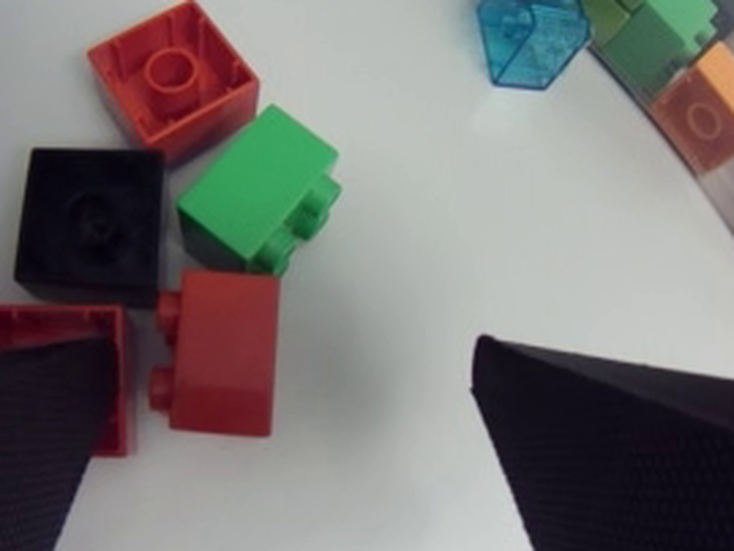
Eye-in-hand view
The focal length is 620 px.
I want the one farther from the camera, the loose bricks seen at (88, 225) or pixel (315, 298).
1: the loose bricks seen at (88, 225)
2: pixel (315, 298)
2

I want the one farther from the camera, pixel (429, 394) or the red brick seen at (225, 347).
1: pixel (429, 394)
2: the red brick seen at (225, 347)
1

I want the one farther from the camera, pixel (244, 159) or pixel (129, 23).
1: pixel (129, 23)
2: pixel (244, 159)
1

